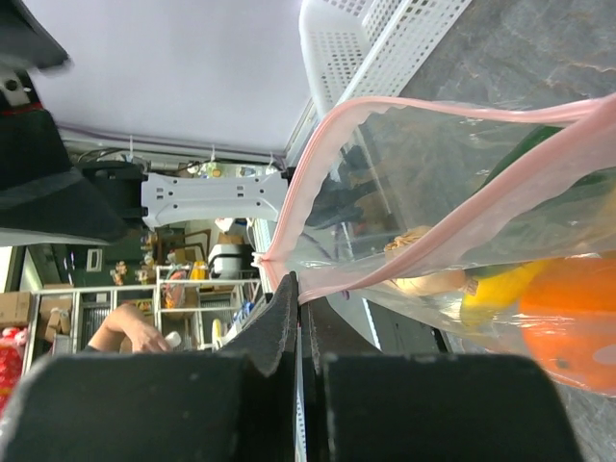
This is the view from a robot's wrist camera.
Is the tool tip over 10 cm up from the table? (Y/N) Y
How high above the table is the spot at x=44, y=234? Its height is 39.6 cm.
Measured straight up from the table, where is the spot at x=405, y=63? Its height is 3.9 cm.
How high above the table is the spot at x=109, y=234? Its height is 36.5 cm.
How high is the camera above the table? The camera is at 35.4 cm.
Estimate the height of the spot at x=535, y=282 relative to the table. It's 18.2 cm up.
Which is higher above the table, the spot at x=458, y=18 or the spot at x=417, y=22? The spot at x=417, y=22 is higher.
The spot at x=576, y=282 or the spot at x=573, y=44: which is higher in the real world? It's the spot at x=576, y=282.
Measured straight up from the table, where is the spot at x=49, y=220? Its height is 39.5 cm.
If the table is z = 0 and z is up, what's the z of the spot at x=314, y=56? Its height is 9.5 cm.
